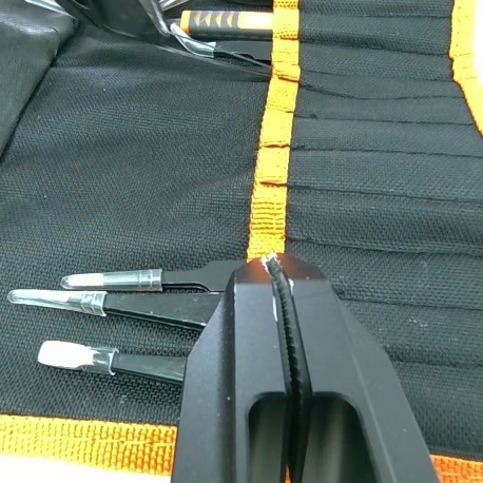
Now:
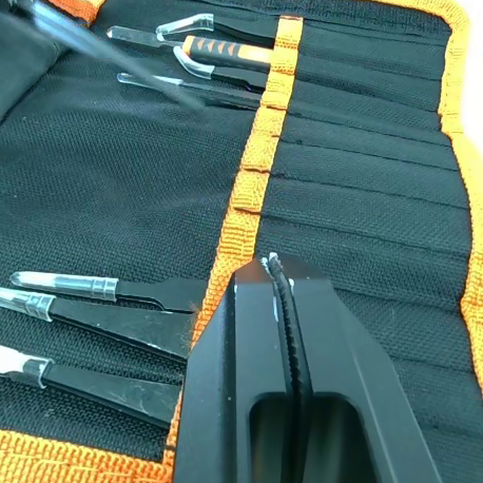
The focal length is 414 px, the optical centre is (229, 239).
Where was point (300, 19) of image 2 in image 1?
out of view
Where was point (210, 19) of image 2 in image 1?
out of view
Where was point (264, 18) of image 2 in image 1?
out of view
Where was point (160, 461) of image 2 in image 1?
hidden
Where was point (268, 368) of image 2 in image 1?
on the gripper
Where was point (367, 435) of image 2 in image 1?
on the gripper
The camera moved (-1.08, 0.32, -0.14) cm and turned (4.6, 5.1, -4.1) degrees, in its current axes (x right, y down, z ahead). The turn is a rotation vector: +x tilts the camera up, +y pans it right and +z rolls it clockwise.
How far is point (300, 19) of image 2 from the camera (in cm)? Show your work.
Same point in image 1: out of view, so can't triangulate
Estimated depth ≈ 19.4 cm
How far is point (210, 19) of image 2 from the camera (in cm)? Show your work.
Same point in image 1: out of view, so can't triangulate
Estimated depth ≈ 19.3 cm
